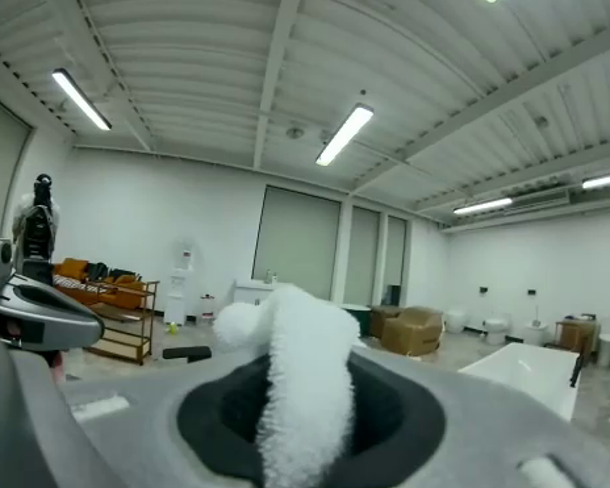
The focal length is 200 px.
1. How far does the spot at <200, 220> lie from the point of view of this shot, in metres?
3.202 metres from the camera.
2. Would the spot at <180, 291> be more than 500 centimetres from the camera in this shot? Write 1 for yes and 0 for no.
0
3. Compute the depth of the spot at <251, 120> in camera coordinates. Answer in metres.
It's about 2.342 metres away.
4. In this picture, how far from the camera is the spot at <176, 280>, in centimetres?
The depth is 276.1 centimetres.
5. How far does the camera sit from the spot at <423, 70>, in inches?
It's about 49.6 inches away.
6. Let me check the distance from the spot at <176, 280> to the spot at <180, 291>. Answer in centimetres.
They're about 17.1 centimetres apart.
